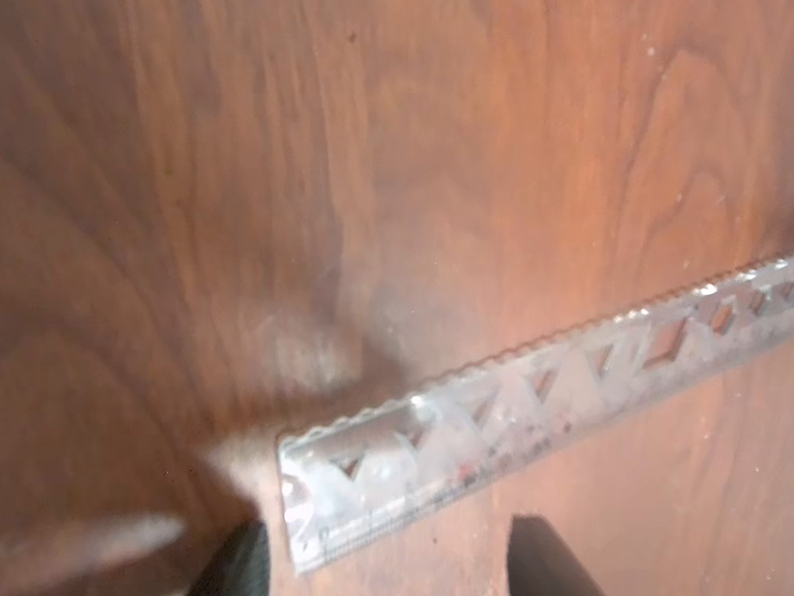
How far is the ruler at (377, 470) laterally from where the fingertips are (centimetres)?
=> Left: 0.4 cm
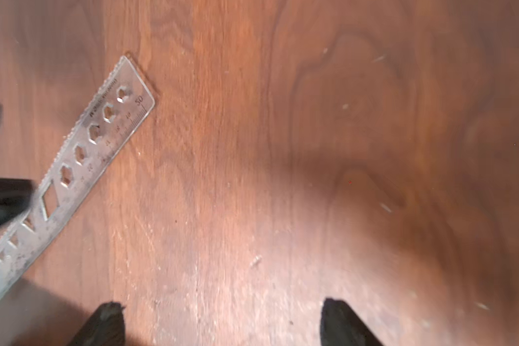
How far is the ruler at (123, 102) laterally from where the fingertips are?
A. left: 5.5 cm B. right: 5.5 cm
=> A. left: 5.5 cm
